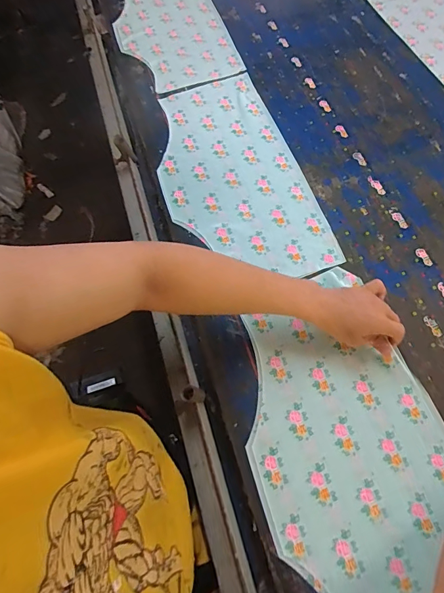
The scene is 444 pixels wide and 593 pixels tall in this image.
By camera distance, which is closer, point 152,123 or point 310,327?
point 310,327

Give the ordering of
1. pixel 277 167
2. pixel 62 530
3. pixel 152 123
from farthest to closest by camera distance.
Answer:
pixel 152 123
pixel 277 167
pixel 62 530

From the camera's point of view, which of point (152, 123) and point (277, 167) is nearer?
point (277, 167)

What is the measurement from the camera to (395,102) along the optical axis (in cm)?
67.9

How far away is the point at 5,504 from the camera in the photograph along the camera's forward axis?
0.244 metres

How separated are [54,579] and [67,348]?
288mm

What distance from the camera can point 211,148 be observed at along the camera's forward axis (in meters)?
0.702

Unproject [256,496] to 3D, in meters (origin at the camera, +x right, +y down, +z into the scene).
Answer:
(0.053, 0.250, 0.527)

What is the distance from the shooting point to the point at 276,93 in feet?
2.429

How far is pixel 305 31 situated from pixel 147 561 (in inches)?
40.20

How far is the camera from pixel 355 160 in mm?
645

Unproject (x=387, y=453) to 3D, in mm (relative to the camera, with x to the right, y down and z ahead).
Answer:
(220, 198, 491)

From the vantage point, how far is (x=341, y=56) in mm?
749

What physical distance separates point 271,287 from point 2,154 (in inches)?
78.46

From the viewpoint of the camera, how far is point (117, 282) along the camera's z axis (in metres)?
0.386

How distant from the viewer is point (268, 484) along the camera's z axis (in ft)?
1.696

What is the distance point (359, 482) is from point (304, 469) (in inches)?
2.77

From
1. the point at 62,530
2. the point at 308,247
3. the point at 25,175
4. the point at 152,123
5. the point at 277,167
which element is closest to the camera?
the point at 62,530

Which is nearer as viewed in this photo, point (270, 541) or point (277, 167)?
point (270, 541)

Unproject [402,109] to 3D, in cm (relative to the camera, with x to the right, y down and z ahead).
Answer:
(38.2, -39.4, 67.0)

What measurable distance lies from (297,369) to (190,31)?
843mm

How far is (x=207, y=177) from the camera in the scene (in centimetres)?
68.4

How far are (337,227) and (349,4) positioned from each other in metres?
0.690
